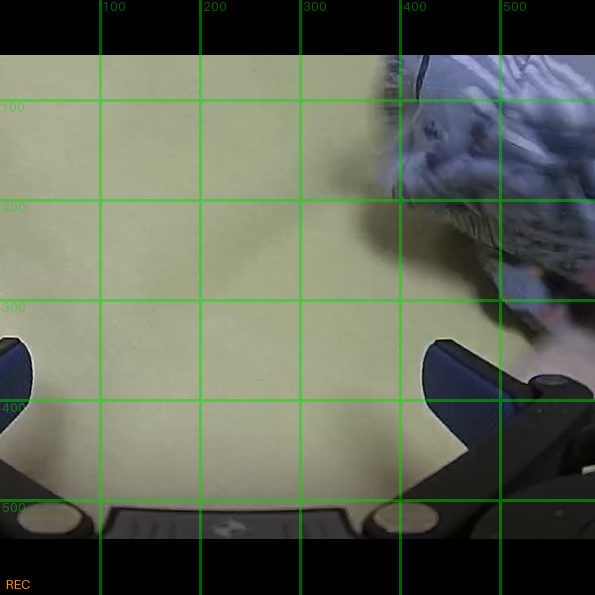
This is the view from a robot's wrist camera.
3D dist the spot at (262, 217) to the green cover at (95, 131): 10.1 cm
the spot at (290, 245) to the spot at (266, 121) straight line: 9.9 cm
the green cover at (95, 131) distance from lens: 29.9 cm
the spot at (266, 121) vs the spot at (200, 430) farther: the spot at (266, 121)
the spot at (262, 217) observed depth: 30.0 cm
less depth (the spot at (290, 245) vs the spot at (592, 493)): the spot at (592, 493)
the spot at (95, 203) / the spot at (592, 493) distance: 25.0 cm
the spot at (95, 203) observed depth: 26.9 cm
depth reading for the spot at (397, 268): 30.5 cm
